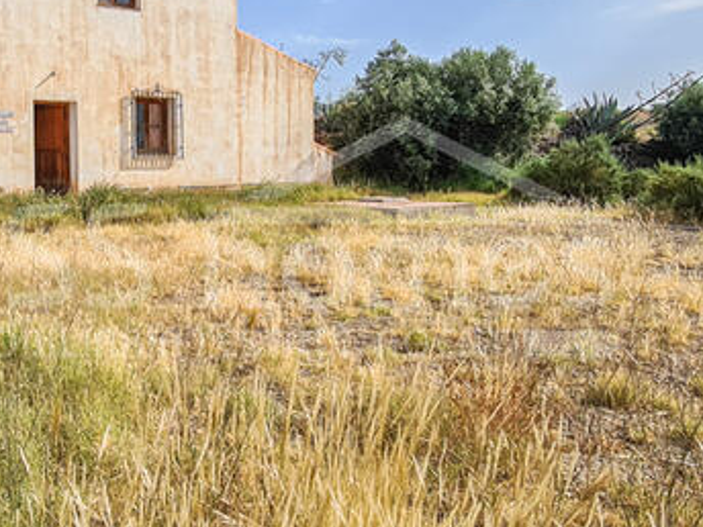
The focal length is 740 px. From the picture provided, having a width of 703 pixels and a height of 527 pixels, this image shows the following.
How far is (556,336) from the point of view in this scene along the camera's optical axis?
4720 mm

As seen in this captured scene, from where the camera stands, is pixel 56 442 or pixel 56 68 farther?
pixel 56 68

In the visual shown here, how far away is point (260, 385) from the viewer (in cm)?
320

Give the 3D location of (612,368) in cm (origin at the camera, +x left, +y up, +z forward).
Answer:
(-119, -50, 399)

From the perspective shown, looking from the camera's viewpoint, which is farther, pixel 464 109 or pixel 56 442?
pixel 464 109

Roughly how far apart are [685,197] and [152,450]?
38.2 feet

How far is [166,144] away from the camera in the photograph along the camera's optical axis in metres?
15.1

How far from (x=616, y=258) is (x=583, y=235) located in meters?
1.98

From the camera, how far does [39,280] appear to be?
17.8 feet

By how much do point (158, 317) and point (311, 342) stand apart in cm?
104

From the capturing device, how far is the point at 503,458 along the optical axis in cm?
266

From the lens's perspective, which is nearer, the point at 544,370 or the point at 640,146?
the point at 544,370

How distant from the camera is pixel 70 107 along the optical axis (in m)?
13.3

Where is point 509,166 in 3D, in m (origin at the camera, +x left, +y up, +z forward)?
(-3.68, 2.45, 19.63)

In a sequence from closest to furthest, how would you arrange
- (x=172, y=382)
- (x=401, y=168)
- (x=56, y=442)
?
(x=56, y=442) < (x=172, y=382) < (x=401, y=168)

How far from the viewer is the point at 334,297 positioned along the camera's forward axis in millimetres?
5567

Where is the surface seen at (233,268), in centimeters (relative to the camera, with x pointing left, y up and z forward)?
(111, -4, 675)

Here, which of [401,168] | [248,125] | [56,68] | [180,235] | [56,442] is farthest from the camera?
[401,168]

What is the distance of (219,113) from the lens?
1597 centimetres

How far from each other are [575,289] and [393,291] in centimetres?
143

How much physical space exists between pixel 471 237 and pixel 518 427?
21.5 ft

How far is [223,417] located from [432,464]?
74 centimetres

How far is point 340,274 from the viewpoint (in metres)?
6.17
